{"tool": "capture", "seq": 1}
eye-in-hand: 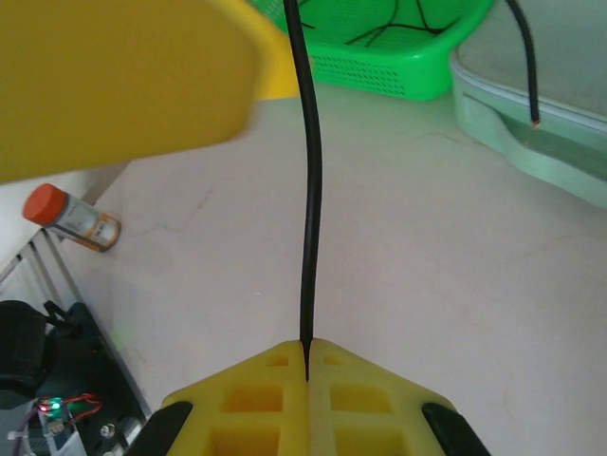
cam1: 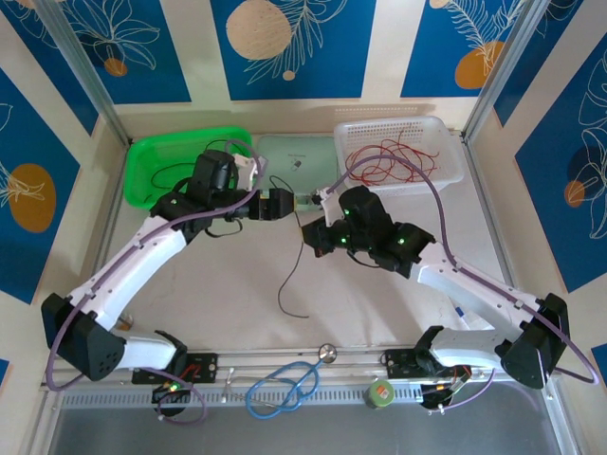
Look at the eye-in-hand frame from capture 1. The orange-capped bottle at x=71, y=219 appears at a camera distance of 473 mm.
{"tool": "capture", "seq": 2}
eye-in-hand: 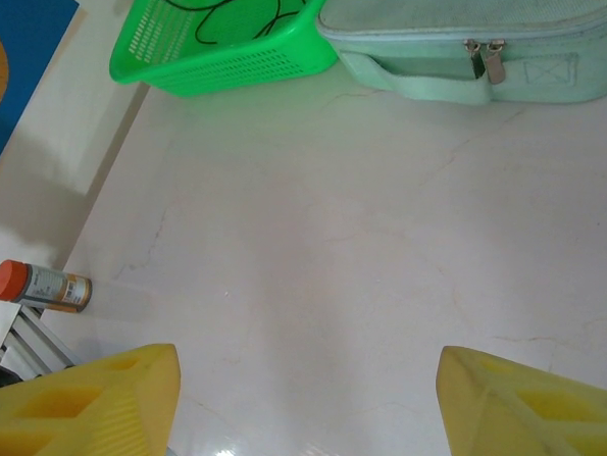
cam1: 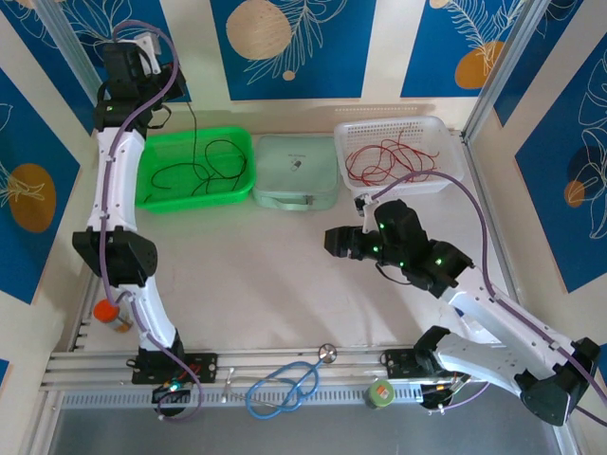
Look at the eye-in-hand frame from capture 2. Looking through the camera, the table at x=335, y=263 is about 373 mm away.
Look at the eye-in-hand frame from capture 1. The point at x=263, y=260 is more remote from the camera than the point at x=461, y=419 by 348 mm.
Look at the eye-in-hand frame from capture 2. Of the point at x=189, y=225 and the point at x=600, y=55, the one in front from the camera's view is the point at x=600, y=55.
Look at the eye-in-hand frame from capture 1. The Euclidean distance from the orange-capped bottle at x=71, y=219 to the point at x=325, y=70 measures 366 mm.
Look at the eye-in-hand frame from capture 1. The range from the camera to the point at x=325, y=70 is 426 mm.
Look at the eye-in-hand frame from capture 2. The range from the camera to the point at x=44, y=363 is 581 mm.
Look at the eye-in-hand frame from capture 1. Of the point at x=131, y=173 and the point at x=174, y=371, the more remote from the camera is the point at x=131, y=173.
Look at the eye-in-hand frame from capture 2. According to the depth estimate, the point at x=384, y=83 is 387 mm from the camera.
